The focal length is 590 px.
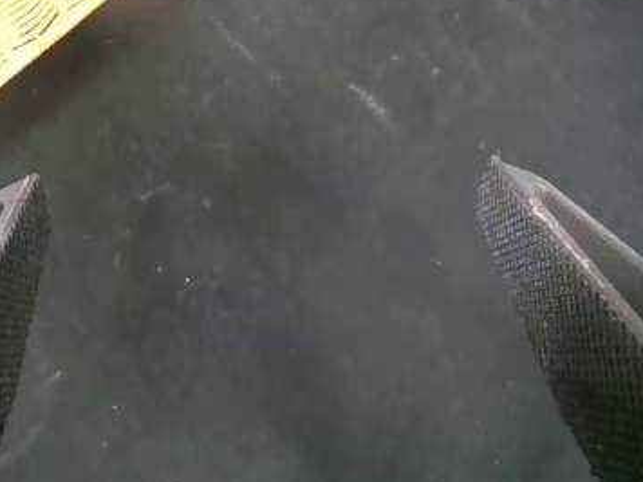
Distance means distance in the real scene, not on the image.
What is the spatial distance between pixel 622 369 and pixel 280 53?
22.7cm

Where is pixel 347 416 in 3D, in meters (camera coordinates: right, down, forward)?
(0.009, 0.071, 0.247)

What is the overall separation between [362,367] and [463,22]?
18.1 cm

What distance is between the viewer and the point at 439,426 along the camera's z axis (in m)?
0.256

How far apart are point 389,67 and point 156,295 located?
15.7 cm

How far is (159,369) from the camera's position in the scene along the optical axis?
23.2cm

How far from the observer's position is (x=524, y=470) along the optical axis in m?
0.260

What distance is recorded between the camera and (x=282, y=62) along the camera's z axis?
0.278 metres

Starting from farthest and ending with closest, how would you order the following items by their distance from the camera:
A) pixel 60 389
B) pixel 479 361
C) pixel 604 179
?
pixel 604 179, pixel 479 361, pixel 60 389

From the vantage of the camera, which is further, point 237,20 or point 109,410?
point 237,20

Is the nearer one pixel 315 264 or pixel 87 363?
pixel 87 363

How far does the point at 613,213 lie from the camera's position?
299mm

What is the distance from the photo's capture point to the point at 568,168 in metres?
0.300

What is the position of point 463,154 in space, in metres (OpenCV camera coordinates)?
(0.065, -0.041, 0.289)

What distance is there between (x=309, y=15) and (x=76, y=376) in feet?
0.659

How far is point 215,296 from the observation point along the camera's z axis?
0.244 m

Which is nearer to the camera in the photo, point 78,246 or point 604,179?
point 78,246

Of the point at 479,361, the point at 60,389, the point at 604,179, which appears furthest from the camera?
the point at 604,179

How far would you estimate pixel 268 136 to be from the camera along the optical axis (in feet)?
0.876

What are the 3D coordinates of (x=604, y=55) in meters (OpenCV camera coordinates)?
(0.142, -0.096, 0.322)

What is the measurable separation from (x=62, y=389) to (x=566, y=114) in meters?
0.266

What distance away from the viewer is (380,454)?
0.809 ft

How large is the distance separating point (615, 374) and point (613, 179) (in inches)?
9.44
